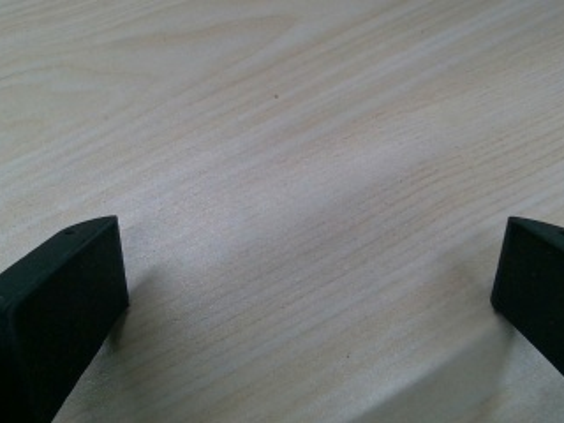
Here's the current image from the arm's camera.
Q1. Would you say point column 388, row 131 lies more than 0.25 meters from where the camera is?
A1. no

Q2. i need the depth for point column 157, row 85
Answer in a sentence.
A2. Point column 157, row 85 sits about 0.178 meters away.

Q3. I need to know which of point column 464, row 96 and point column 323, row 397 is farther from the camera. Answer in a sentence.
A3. It would be point column 464, row 96.

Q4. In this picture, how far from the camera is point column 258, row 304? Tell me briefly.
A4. Around 0.133 meters.

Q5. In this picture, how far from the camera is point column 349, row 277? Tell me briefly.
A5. Maybe 0.138 meters.

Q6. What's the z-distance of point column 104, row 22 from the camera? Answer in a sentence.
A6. I'd say 0.198 meters.

